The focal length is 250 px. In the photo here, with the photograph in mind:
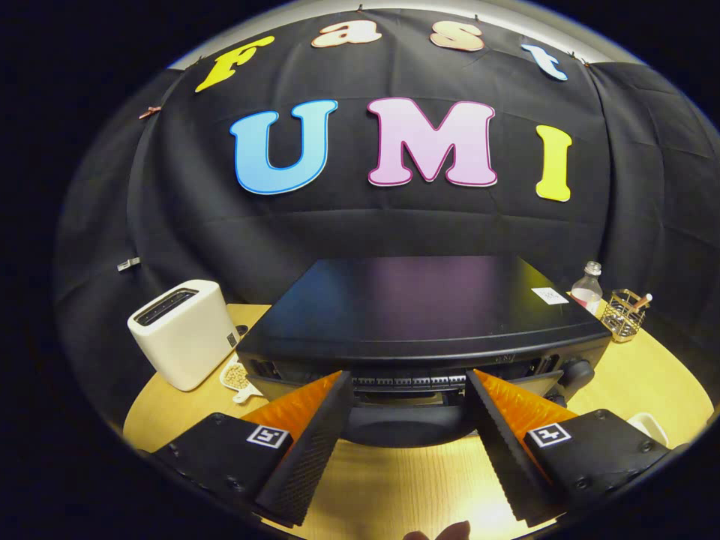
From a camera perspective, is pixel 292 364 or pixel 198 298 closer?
pixel 292 364

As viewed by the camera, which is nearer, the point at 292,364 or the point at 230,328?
the point at 292,364

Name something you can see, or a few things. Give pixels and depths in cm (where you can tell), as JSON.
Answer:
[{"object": "clear plastic bottle", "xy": [586, 289]}, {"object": "white rounded pop-up toaster", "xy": [184, 333]}, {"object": "black box-shaped toaster oven", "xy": [421, 312], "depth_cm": 19.6}, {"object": "white cup", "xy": [649, 427]}, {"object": "small white label", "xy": [550, 295], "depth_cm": 19.0}, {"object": "pale wooden worktop", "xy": [402, 481]}]

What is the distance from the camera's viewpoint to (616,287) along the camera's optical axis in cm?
58.3

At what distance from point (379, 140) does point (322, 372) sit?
2.093 feet

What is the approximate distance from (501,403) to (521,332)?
0.085 meters

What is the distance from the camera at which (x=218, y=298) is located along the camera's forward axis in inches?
15.81

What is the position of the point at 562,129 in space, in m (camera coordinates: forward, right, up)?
(0.473, 0.633, 0.573)

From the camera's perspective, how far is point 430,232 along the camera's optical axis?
2.161ft

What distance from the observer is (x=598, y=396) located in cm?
18.4

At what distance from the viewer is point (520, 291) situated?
0.207m

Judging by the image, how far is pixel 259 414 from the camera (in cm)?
8.9

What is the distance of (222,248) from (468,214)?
76.9cm

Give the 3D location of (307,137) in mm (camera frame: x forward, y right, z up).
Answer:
(582, -165, 418)

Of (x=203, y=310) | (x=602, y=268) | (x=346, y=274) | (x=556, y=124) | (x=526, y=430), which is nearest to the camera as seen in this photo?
(x=526, y=430)

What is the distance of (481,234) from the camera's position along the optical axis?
2.121 feet

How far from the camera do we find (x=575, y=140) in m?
0.478

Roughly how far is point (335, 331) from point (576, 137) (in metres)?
0.997
